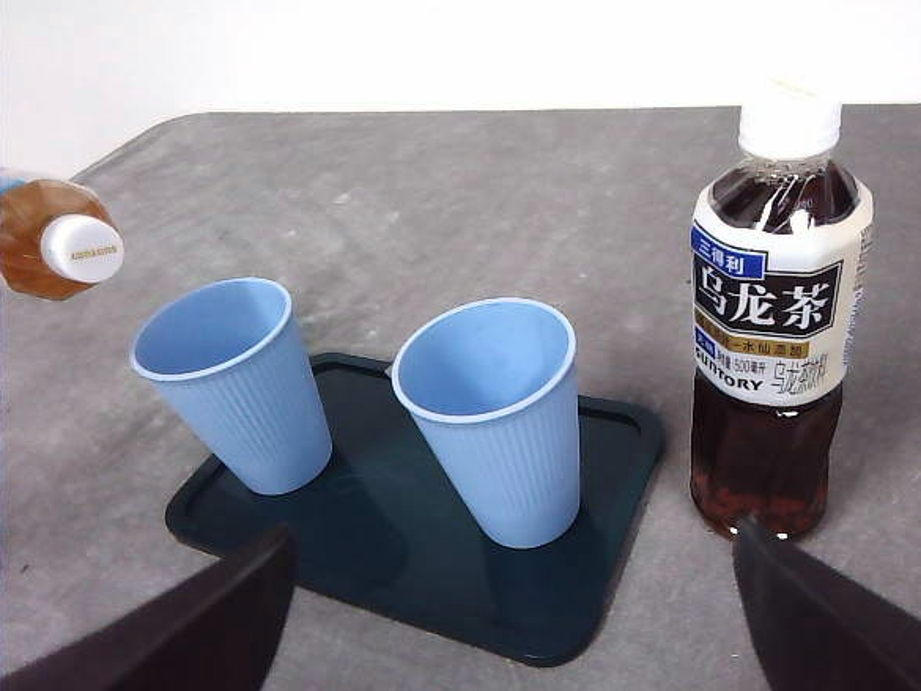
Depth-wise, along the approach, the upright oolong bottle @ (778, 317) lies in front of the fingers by 12.7 cm.
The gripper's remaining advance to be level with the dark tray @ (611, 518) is 20.3 cm.
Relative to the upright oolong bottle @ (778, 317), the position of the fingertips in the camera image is lower.
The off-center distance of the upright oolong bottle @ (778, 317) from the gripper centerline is 8.8 cm right.
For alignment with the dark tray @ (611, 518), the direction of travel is right.
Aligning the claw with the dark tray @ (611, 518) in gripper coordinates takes 4.8 cm right and 12.5 cm down.
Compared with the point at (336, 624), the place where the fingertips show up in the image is higher.
